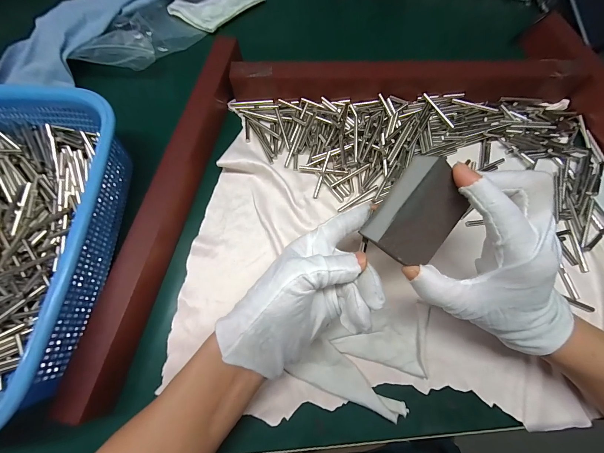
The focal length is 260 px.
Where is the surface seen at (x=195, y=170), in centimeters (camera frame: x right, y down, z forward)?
(-11.6, -6.1, 28.7)

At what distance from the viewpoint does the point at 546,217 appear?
0.159m

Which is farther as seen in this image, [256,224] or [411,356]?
[256,224]

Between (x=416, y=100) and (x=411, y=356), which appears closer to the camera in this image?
(x=411, y=356)

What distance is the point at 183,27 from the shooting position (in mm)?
385

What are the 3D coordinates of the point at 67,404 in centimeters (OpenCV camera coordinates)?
(-17.1, 12.9, 19.2)

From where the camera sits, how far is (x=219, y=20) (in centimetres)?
37.0

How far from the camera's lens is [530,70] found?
0.982 feet

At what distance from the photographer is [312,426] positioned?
217 mm

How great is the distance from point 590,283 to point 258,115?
38.4 centimetres

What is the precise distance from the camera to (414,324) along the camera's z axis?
0.780 ft

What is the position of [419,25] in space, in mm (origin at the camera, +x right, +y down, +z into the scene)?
(200, -341, 447)

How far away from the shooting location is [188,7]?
378 millimetres

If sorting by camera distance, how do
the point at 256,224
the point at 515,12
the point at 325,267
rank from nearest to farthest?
the point at 325,267
the point at 256,224
the point at 515,12

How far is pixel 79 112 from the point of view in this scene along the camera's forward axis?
0.853ft

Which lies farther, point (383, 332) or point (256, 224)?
point (256, 224)

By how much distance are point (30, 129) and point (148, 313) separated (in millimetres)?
227

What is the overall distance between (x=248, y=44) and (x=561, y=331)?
1.658 feet

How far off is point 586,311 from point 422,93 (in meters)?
0.274

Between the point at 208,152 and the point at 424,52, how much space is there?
16.71 inches

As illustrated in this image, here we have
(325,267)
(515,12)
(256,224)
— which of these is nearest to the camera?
(325,267)

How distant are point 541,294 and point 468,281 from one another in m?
0.040

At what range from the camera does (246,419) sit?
0.704ft
